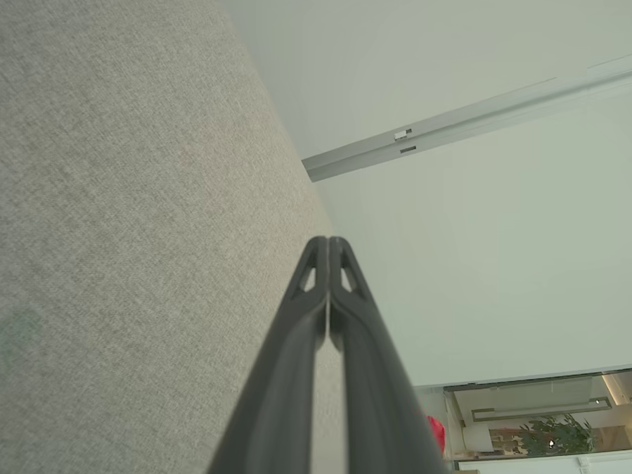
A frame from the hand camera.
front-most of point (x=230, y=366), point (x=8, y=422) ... point (x=8, y=422)
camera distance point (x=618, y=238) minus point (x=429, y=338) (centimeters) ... -34.6
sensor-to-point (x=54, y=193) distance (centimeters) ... 14.2
